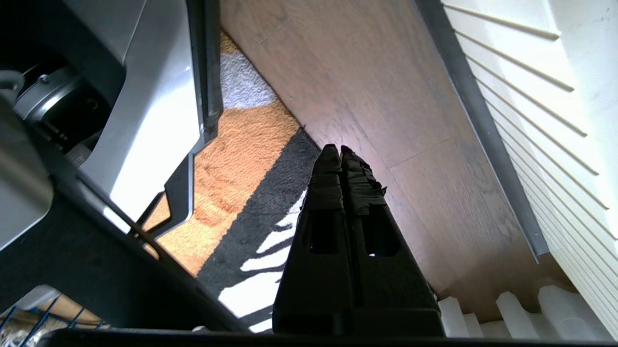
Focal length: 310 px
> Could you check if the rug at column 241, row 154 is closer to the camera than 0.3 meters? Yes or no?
no
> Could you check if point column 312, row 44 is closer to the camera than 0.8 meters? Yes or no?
yes
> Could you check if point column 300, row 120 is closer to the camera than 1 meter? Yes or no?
yes
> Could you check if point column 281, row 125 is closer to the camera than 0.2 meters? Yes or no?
no
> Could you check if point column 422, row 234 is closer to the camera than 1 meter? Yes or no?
yes
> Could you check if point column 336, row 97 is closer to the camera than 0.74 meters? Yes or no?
yes
